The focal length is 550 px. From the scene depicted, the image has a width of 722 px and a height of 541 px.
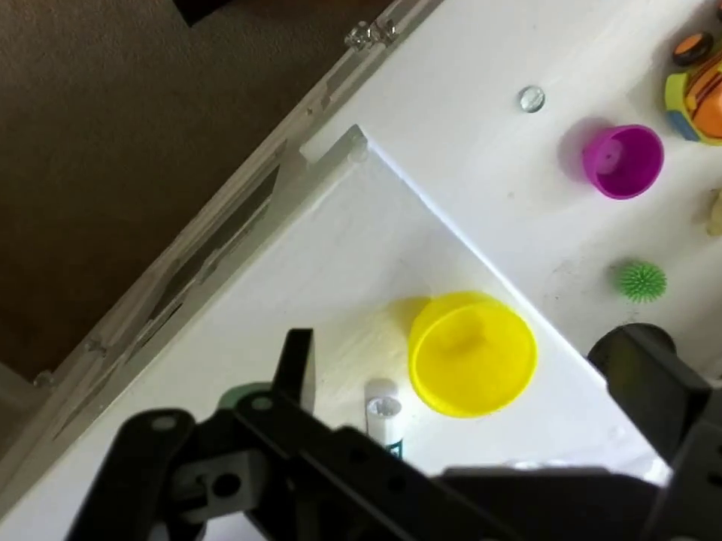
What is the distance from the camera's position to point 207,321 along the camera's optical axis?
26.5 cm

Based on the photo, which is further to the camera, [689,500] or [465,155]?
[465,155]

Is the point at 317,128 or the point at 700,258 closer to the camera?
the point at 317,128

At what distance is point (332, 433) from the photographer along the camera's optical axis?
9.8 cm

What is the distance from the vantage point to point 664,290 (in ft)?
1.61

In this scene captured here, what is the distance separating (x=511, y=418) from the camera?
11.82 inches

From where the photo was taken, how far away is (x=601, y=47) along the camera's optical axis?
44.3 centimetres

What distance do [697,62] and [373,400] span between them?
37.5cm

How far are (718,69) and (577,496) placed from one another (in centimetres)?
43.2

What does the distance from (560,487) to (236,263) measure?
20.7 centimetres

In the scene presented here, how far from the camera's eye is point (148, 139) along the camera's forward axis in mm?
1340

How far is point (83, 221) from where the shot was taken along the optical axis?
4.596ft

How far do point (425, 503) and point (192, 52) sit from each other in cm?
137.1

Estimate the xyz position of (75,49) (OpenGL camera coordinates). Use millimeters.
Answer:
(-650, 505, -1260)

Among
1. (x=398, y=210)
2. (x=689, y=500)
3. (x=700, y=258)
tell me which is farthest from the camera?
(x=700, y=258)

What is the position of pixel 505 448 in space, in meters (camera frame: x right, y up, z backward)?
(0.080, -0.100, -0.308)

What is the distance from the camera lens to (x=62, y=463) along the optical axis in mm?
287

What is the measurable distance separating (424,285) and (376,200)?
1.92 inches

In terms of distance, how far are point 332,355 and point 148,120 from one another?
1.23 m

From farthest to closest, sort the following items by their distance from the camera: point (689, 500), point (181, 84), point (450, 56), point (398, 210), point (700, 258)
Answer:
point (181, 84) → point (700, 258) → point (450, 56) → point (398, 210) → point (689, 500)

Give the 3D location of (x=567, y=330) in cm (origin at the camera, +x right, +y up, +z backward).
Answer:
(20.2, -5.9, -54.0)

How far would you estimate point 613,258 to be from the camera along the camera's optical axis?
515 millimetres
